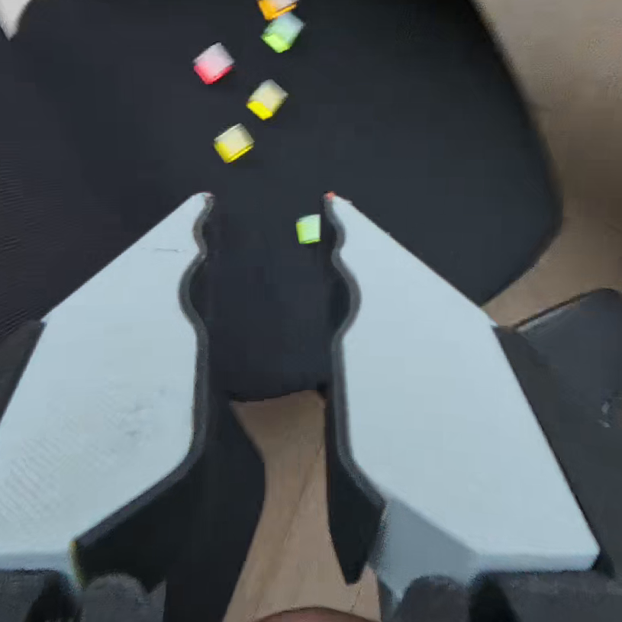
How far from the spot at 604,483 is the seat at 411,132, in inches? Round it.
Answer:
23
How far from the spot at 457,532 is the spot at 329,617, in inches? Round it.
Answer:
10
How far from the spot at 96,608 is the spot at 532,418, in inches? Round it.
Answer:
2
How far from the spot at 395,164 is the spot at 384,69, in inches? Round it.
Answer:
4
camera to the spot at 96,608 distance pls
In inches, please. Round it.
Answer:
2
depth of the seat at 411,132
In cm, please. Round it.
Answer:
63
